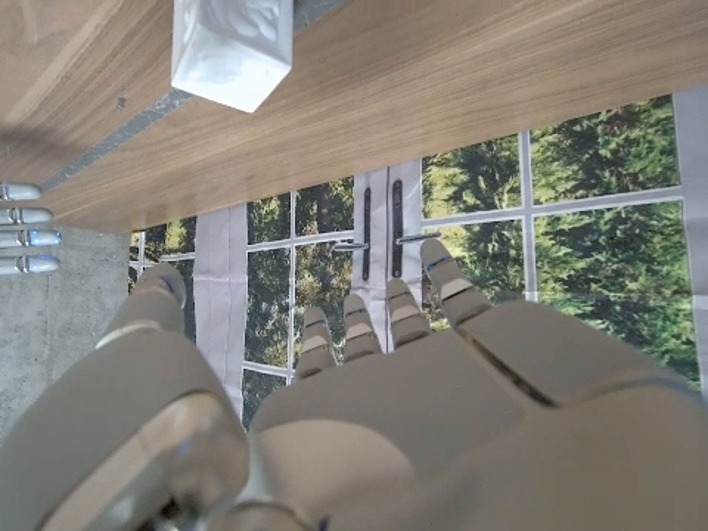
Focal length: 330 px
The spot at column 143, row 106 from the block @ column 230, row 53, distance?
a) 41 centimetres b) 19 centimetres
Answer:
b
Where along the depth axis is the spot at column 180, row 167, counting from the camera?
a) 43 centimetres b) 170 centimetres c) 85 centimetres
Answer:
a
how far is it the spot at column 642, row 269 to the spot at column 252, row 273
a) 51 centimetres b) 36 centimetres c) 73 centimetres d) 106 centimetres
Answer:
a
